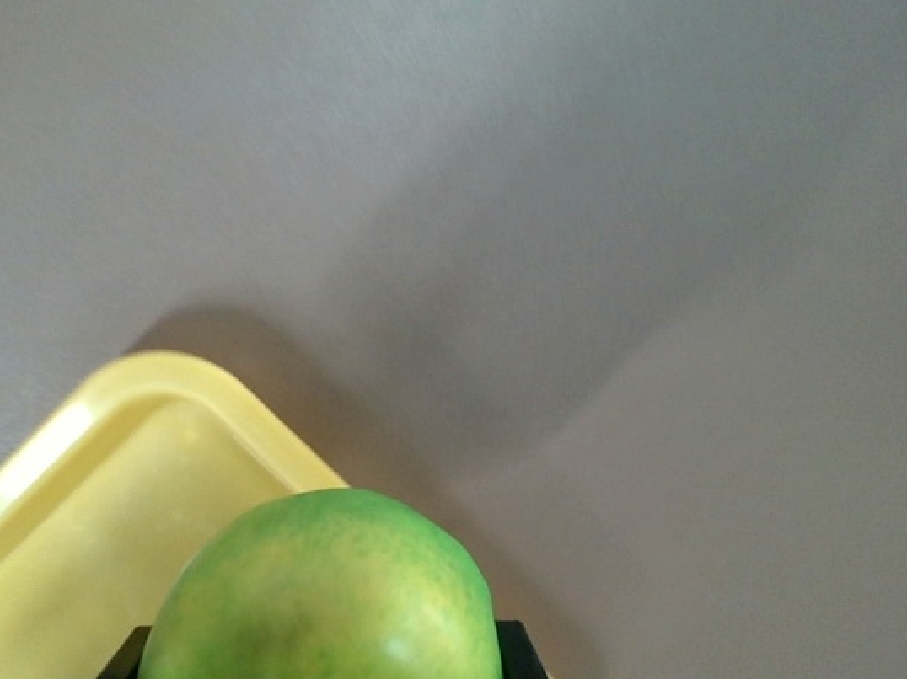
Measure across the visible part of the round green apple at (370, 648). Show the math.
Actual size: about 7.0 cm
Opposite edges: (144, 648), (499, 648)
Size in the image = 499 - 144 = 355 px
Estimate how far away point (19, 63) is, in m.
0.206
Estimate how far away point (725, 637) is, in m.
0.296
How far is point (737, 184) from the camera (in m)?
0.235
